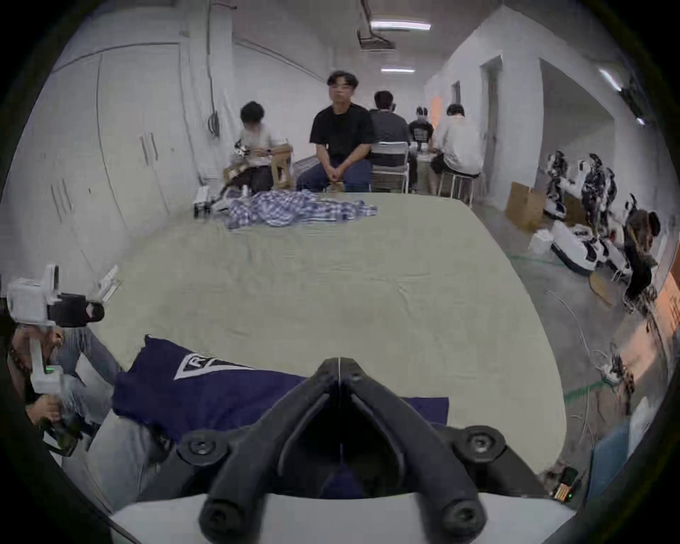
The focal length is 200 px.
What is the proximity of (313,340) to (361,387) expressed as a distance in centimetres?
31.2

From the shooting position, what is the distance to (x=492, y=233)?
161.1cm

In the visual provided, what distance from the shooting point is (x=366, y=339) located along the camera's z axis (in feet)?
1.204

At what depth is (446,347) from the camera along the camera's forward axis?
0.329 metres

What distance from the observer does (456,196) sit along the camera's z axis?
6.431 feet

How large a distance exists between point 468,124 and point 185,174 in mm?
2806

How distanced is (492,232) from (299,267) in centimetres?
197.9

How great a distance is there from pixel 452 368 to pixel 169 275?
901mm

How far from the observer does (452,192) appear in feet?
6.125

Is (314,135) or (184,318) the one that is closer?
(184,318)

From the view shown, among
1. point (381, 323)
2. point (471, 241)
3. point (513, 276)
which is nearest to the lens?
point (381, 323)

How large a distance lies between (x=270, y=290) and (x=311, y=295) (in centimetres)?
11.3

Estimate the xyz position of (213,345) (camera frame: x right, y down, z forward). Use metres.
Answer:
(-0.276, 0.157, 0.363)

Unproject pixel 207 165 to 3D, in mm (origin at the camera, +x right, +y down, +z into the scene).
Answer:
(-1472, -1187, 1716)

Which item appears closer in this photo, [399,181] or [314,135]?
[314,135]

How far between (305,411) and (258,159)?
192.6 cm

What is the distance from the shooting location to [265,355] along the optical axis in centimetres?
34.8

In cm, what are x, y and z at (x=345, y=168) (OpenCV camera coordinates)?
(3.6, -73.9, 130.6)

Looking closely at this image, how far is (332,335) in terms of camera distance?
37.8cm

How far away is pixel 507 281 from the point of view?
0.438 meters

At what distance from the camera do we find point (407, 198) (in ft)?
3.156

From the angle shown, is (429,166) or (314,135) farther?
(429,166)

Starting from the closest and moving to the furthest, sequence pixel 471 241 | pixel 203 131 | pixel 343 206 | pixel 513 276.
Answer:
pixel 513 276, pixel 471 241, pixel 343 206, pixel 203 131
